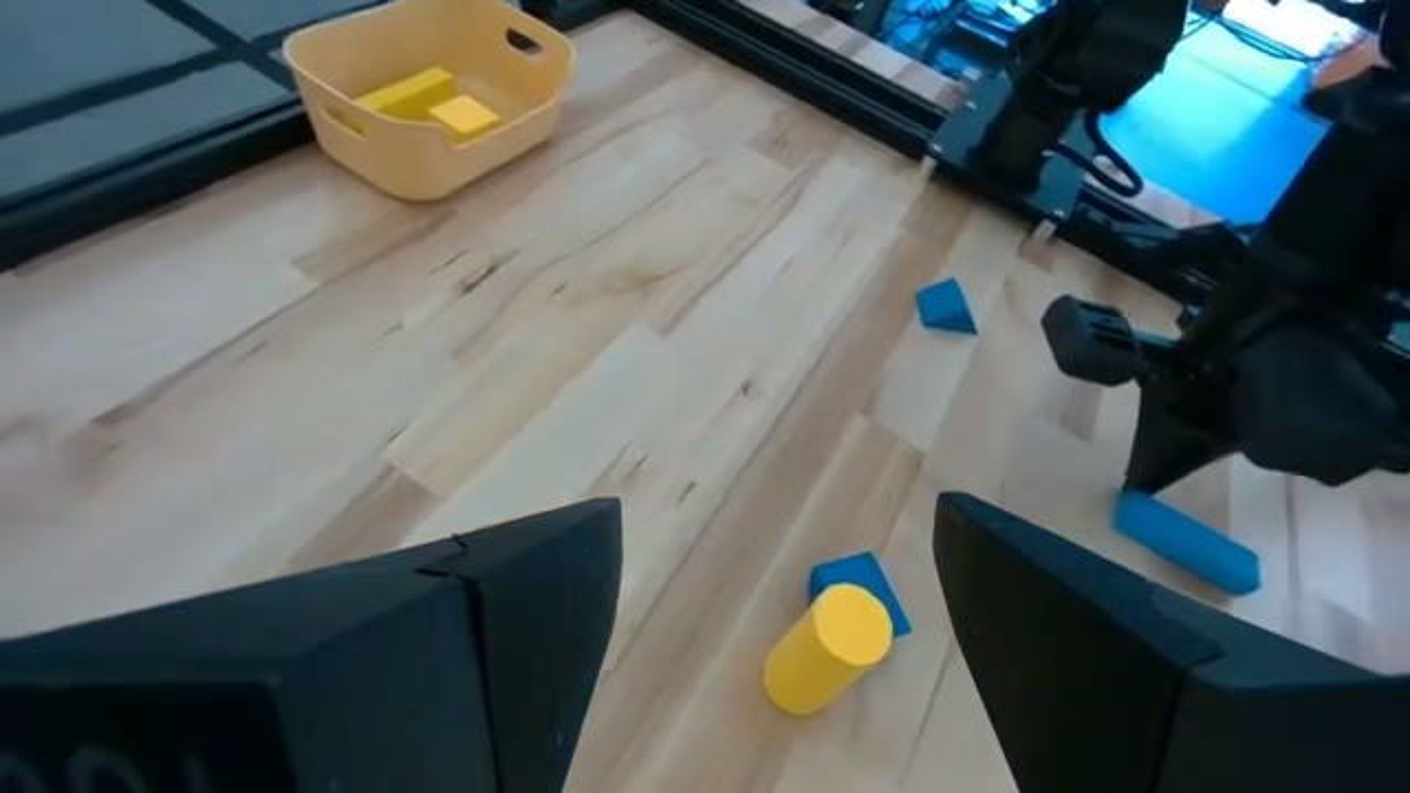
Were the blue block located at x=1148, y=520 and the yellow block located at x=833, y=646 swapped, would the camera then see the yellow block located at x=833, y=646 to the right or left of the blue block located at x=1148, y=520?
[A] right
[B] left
A
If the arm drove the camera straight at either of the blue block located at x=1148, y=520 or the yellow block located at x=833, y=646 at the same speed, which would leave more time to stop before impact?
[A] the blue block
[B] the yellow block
A
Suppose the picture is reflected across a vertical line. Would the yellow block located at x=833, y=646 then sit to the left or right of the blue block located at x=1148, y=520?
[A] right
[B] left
A
